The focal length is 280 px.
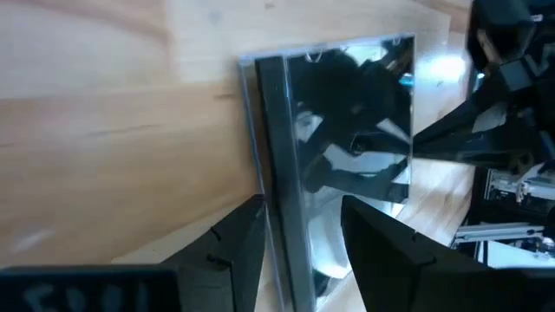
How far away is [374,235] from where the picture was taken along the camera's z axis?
0.078m

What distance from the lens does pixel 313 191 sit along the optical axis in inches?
5.20

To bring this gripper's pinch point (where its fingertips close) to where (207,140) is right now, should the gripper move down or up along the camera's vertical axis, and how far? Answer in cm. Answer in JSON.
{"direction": "up", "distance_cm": 2.5}

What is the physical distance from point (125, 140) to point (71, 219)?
2.3 centimetres

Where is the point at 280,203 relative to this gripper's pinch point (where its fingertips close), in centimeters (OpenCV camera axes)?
(-1.0, 0.0, 1.2)

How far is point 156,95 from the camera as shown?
0.258 ft

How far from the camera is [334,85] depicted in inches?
5.22

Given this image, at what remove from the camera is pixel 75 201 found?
0.068 m

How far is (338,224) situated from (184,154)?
0.318ft

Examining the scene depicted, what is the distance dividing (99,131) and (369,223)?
0.250ft

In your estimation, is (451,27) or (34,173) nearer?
(34,173)

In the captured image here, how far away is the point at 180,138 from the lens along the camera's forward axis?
3.39 inches

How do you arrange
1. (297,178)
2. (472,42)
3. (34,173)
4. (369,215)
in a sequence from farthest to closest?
(472,42), (297,178), (369,215), (34,173)

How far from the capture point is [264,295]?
127mm

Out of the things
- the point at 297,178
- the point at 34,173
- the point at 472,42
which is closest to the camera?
the point at 34,173

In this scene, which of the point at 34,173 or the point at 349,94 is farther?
the point at 349,94

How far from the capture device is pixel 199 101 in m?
0.089

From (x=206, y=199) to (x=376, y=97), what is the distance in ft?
0.385

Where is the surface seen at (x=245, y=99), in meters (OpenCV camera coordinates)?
(-0.012, -0.022, 0.102)

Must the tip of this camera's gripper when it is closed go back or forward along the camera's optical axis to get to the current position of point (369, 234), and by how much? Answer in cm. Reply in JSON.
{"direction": "back", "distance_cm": 2.9}

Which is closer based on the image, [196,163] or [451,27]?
[196,163]

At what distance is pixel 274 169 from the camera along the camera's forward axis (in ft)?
0.380

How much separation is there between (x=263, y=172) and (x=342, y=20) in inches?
3.40

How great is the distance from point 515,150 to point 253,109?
17.3 cm

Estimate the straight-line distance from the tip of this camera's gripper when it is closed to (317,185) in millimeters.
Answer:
26

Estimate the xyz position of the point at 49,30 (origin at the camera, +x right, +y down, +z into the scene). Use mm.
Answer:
(-50, -28, 60)

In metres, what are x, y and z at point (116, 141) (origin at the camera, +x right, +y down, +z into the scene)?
(-0.043, -0.004, 0.073)
